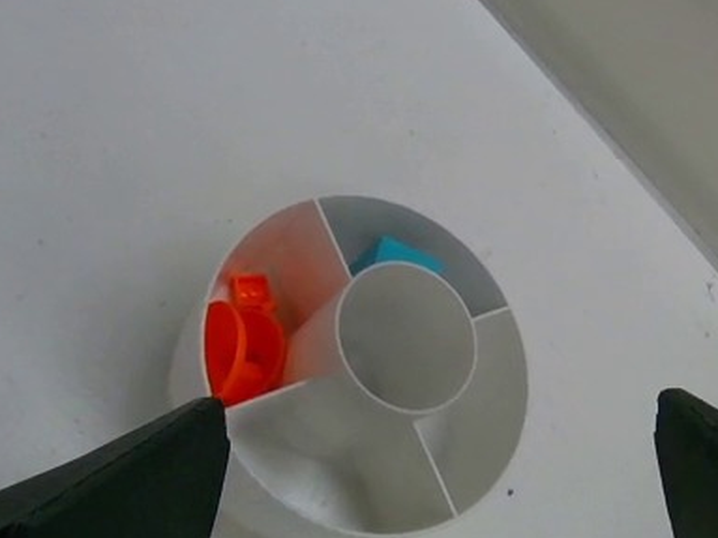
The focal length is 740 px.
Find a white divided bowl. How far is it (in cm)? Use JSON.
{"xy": [390, 430], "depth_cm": 29.4}
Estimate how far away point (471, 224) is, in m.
0.483
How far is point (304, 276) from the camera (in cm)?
33.4
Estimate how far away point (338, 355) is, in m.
0.272
